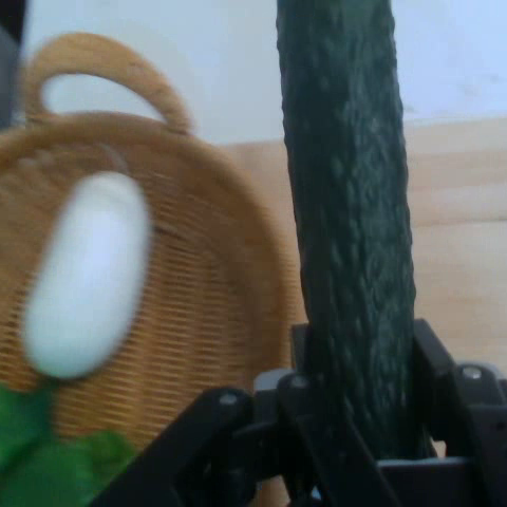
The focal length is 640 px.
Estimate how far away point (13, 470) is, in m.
0.351
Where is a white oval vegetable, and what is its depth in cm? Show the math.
Pixel: (87, 276)
Opposite edges: (52, 376), (130, 179)
Size in the image = √((130 − 52)² + (376 − 179)²) = 212 px
Real size ≈ 12.7 cm
Distance from the camera = focal length × real size / size in the image = 640 × 12.7 / 212 = 38.3 cm
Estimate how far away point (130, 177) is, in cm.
40.6
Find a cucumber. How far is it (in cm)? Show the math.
Pixel: (346, 210)
Opposite edges: (297, 232), (410, 223)
Size in the image = √((410 − 297)² + (232 − 223)²) = 113 px
Real size ≈ 2.7 cm
Distance from the camera = focal length × real size / size in the image = 640 × 2.7 / 113 = 15.3 cm
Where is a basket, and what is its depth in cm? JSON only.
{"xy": [204, 296], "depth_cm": 40.6}
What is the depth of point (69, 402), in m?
0.401
